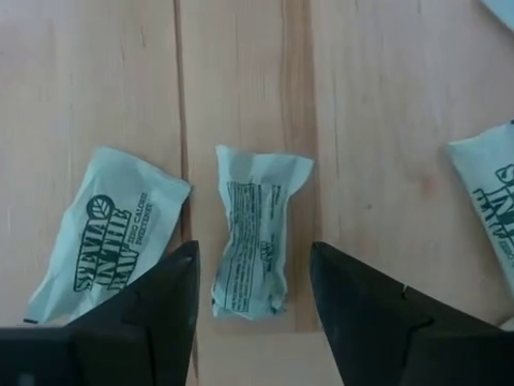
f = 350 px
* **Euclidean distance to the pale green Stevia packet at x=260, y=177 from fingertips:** 2.5 centimeters
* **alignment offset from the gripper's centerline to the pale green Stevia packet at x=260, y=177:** 0.1 centimeters to the right and 2.4 centimeters up
